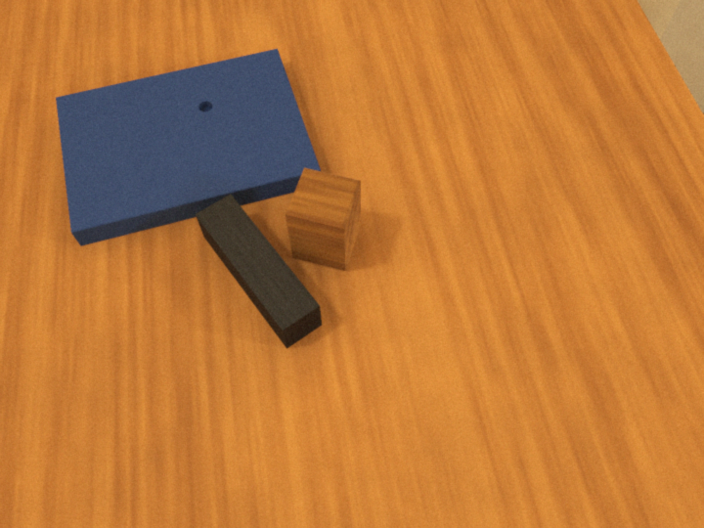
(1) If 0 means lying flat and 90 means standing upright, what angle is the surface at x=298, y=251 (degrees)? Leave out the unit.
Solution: 90
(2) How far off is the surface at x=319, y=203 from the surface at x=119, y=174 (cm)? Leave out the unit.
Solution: 12.5
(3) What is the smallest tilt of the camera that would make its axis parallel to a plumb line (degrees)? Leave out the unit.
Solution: 29
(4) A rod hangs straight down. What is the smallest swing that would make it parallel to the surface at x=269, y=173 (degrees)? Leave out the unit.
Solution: 90
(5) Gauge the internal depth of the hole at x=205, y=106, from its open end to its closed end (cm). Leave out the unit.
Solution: 0.5
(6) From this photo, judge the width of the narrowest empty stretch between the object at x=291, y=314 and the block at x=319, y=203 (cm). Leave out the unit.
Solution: 1.0
